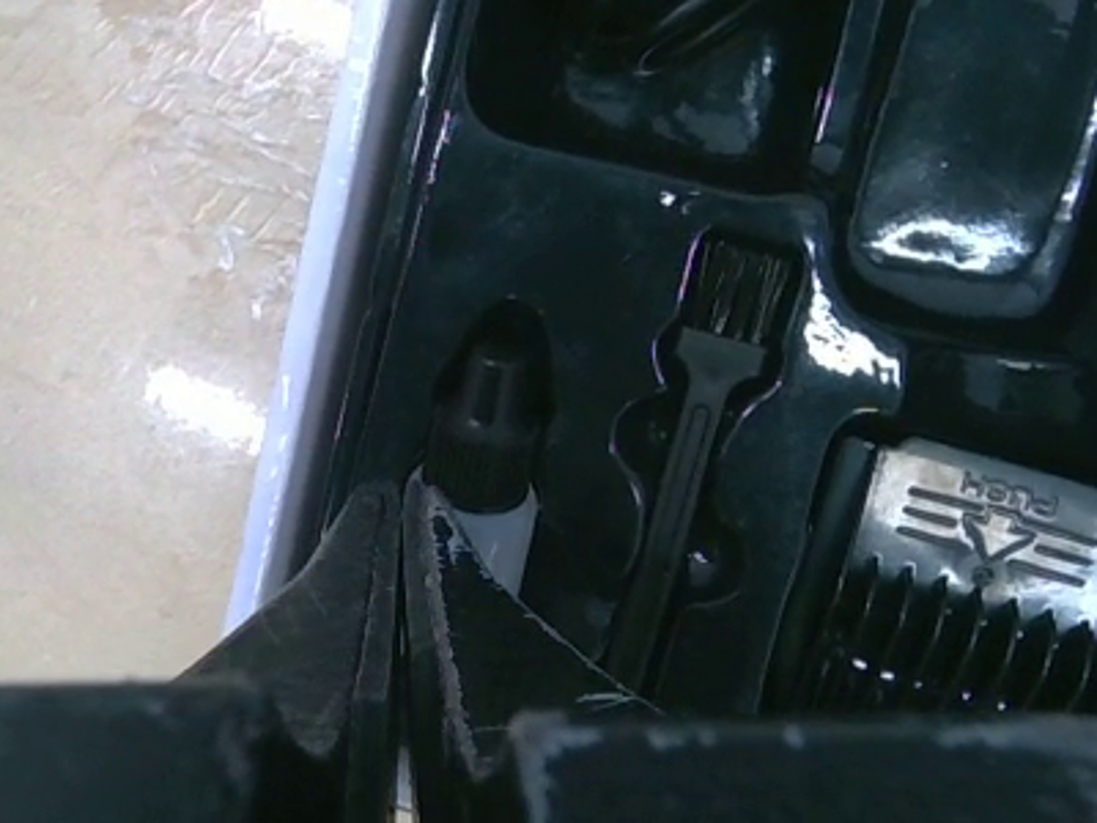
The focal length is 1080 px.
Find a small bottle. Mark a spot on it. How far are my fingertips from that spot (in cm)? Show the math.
Where the fingertips would meet: at (404, 509), depth ≈ 14.9 cm
Small bottle: at (486, 432), depth ≈ 16.4 cm
Ahead = object depth - fingertip depth = 16.4 - 14.9 = 1.5 cm
Right of the fingertips ≈ 1.2 cm
Down from the fingertips ≈ -1.0 cm
Distance = √(ahead² + right² + down²) = √(1.5² + 1.2² + (-1.0)²) = 2.2 cm
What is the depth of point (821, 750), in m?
0.03
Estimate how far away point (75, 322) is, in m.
0.24
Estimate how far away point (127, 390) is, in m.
0.24
